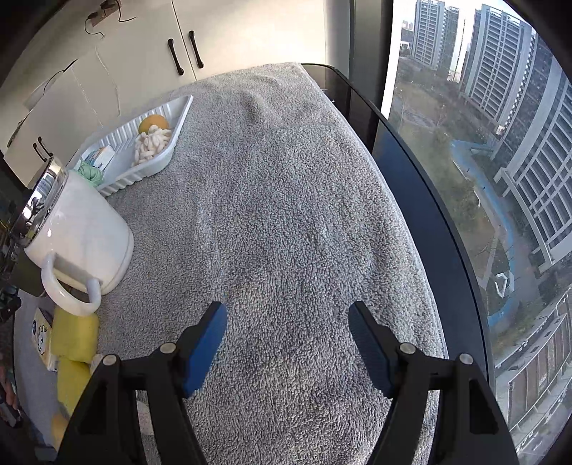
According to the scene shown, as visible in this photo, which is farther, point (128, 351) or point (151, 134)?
point (151, 134)

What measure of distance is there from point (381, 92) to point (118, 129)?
67.0 cm

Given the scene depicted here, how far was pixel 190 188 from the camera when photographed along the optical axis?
0.654 feet

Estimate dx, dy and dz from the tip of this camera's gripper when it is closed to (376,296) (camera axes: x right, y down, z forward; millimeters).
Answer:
(59, -5, 7)

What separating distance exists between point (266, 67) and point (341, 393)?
577mm

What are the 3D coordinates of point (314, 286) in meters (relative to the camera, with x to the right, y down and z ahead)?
(0.019, 0.025, 0.144)

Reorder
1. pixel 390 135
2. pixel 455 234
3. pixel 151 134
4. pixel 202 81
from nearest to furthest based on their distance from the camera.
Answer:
pixel 455 234 < pixel 151 134 < pixel 390 135 < pixel 202 81

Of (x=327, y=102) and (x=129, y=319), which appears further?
(x=327, y=102)

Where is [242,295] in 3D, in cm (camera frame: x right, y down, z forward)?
(-2.9, 3.2, 14.4)

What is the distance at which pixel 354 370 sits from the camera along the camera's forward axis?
0.381 ft

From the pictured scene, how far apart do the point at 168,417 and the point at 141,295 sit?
0.456 ft

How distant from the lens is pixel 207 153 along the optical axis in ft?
0.733

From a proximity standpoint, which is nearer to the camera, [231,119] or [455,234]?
[455,234]

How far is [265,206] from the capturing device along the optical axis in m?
0.177

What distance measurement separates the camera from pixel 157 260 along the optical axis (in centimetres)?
16.5

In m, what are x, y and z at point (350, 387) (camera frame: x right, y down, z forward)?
(0.039, 0.085, 0.111)

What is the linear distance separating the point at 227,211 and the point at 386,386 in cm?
16.7

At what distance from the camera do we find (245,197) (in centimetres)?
18.5

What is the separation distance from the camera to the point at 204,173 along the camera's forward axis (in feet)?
0.674

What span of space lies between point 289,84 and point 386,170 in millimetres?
253

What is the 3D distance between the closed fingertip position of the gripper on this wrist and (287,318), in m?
0.010

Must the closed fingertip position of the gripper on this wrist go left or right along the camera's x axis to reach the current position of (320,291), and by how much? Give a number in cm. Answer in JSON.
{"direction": "right", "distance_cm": 2.2}

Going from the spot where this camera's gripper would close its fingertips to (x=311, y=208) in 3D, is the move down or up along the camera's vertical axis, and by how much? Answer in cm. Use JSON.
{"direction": "up", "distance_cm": 6.9}

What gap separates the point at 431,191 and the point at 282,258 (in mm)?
160

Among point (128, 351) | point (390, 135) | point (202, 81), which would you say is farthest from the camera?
point (202, 81)

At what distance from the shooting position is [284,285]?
0.479 ft

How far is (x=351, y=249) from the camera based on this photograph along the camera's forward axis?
0.504 ft
